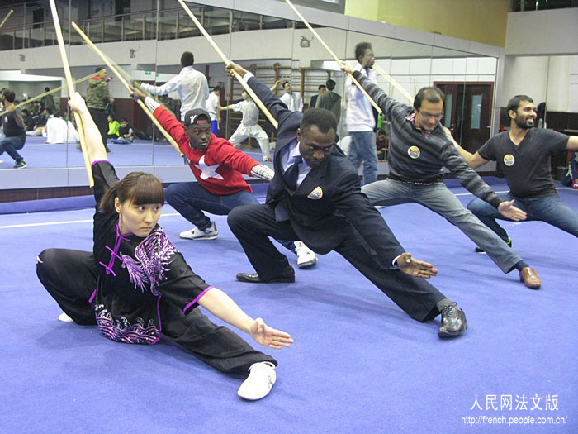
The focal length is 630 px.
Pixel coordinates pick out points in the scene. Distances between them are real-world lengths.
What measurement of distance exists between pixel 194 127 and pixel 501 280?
2384mm

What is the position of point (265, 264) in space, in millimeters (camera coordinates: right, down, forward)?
(-144, 293, 3863)

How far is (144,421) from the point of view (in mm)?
2115

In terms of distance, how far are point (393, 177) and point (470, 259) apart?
93cm

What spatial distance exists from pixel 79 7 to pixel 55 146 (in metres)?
1.52

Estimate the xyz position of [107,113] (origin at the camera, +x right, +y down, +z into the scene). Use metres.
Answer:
(-2.07, -1.18, 7.21)

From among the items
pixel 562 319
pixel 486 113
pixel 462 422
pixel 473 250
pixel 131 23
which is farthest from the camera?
pixel 486 113

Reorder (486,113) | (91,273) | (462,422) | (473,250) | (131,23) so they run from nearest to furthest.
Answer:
(462,422)
(91,273)
(473,250)
(131,23)
(486,113)

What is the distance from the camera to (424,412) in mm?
2268

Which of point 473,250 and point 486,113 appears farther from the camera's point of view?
point 486,113

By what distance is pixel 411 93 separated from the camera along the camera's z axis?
34.9 ft

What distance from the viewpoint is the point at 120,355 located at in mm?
2678

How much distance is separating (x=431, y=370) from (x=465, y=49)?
32.1 ft

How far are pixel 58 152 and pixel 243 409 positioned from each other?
5.34m

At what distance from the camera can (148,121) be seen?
25.1ft

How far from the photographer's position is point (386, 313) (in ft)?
11.3

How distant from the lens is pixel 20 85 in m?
6.59

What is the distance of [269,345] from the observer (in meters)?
2.07

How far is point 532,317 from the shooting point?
3459 mm

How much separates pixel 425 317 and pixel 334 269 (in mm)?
1179

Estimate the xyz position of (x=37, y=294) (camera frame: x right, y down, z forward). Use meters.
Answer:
(-1.38, 0.43, 3.48)

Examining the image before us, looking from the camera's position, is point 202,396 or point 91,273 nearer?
point 202,396

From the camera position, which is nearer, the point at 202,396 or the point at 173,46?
the point at 202,396
